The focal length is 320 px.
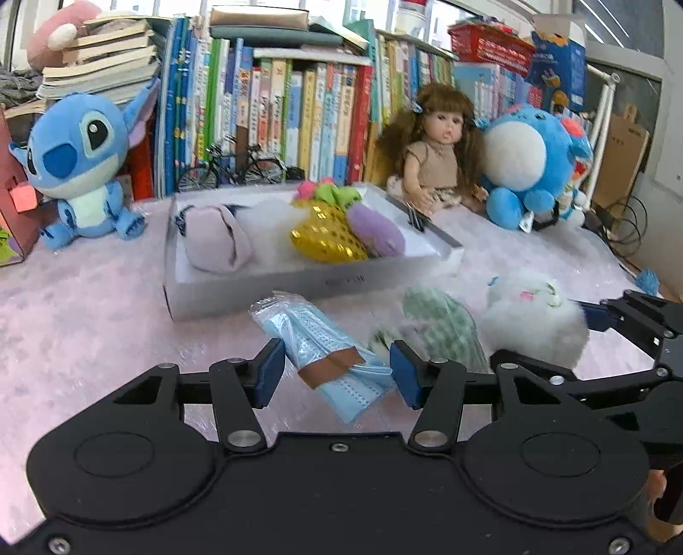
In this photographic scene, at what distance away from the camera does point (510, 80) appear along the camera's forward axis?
1.916 ft

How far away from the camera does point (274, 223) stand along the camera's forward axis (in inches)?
12.12

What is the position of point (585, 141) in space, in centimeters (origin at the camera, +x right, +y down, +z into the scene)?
(44.5, -23.2, 41.3)

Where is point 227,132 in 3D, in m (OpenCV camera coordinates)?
(-0.183, -0.224, 0.464)

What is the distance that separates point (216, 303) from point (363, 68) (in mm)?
462

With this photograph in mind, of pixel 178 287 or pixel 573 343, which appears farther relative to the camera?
pixel 178 287

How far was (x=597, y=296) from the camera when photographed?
0.35 m

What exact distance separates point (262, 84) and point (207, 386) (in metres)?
0.51

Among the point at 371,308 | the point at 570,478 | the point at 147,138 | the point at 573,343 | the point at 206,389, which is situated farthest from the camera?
the point at 147,138

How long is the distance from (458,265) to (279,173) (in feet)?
1.09

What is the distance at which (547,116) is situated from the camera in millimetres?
434

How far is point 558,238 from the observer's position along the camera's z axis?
0.51 m

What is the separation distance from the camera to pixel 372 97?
1.745 ft

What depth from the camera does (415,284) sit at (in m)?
0.32

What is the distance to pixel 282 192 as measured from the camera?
0.45 metres

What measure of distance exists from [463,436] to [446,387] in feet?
0.45

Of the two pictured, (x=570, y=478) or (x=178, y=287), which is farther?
(x=178, y=287)

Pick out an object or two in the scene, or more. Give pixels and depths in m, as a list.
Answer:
- gold sequin toy [326,239]: 0.292 m
- purple plush [378,233]: 0.307 m
- pink table cover [85,308]: 0.220 m
- white box [298,282]: 0.260 m
- pale lilac pouch [215,243]: 0.275 m
